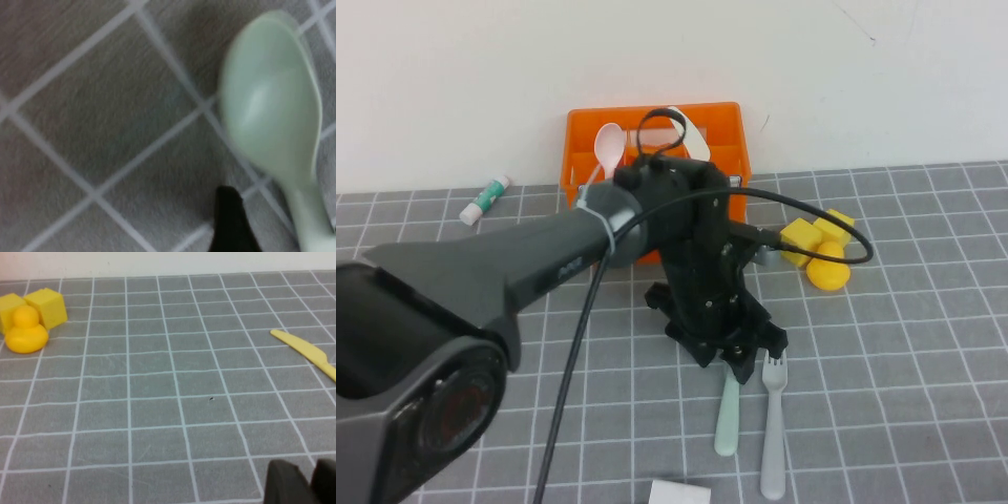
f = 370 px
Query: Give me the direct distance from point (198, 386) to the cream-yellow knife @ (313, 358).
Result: approximately 0.149 m
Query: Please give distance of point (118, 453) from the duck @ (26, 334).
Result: approximately 0.197 m
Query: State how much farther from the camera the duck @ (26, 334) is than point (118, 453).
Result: approximately 0.105 m
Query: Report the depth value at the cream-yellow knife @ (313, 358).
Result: approximately 0.439 m
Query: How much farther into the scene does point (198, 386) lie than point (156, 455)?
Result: approximately 0.078 m
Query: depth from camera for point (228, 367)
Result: approximately 0.421 m
